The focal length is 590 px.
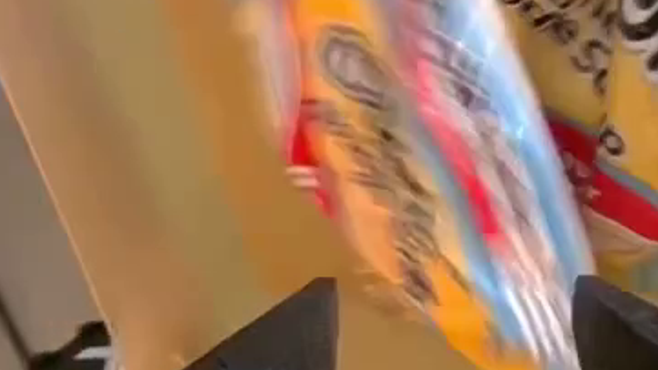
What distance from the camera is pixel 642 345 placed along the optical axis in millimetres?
73

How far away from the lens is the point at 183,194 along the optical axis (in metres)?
0.223

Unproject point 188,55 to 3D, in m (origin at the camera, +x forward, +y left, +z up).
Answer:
(0.200, 0.044, 0.041)

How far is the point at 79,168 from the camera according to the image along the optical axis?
22.6cm

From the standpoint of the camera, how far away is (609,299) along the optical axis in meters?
0.087

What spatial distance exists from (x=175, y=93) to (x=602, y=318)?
0.161 m

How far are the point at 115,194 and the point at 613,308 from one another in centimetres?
18.8

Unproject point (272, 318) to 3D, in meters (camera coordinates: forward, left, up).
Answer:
(0.088, 0.008, -0.020)

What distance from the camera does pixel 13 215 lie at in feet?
4.701

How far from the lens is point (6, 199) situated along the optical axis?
142.4 centimetres

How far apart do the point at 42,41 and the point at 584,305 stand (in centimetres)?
19.1

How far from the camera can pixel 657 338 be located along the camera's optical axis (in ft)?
0.236

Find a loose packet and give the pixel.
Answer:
(418, 212)

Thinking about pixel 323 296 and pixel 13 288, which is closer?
pixel 323 296

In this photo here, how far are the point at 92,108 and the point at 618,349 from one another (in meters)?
0.190

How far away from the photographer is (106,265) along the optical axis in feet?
0.777
